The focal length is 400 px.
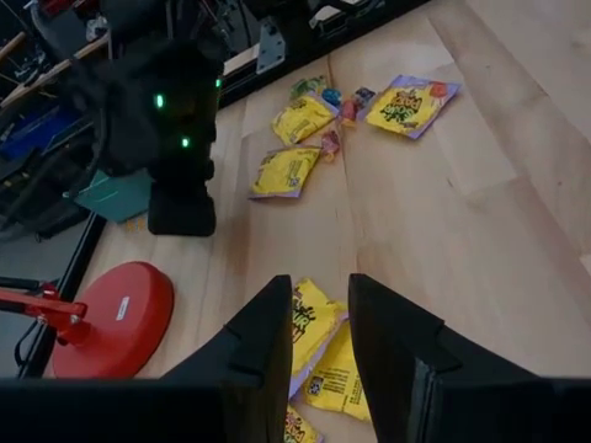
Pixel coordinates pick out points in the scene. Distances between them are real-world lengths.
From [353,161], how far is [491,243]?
0.167 m

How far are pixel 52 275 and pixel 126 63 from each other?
256.1cm

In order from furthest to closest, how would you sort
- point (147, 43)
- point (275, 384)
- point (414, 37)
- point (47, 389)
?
point (414, 37), point (147, 43), point (275, 384), point (47, 389)

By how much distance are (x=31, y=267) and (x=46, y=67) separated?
140.8 centimetres

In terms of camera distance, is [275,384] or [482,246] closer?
[275,384]

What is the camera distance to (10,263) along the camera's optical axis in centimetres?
281.2

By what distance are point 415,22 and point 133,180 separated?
1.394 ft

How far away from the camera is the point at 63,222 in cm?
270.1

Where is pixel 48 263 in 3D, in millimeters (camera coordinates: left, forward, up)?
(1611, 2515, -277)

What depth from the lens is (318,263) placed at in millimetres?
350

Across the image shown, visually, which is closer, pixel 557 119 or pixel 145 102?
pixel 145 102

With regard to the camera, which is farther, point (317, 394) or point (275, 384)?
point (317, 394)

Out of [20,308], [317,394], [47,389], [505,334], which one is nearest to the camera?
[47,389]

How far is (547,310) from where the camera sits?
242 mm

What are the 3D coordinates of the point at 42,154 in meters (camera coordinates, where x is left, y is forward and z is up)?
(1.580, 2.408, 0.419)

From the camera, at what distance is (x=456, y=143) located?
362mm

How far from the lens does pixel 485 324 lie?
0.832 ft

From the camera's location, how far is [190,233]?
1.214ft

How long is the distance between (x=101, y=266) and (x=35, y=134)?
281.6 cm

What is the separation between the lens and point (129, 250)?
519 millimetres

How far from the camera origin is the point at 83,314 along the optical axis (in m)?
0.367

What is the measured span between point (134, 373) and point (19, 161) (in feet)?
9.024

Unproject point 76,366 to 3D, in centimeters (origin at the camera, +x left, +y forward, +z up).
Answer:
(21.4, 37.8, -14.2)
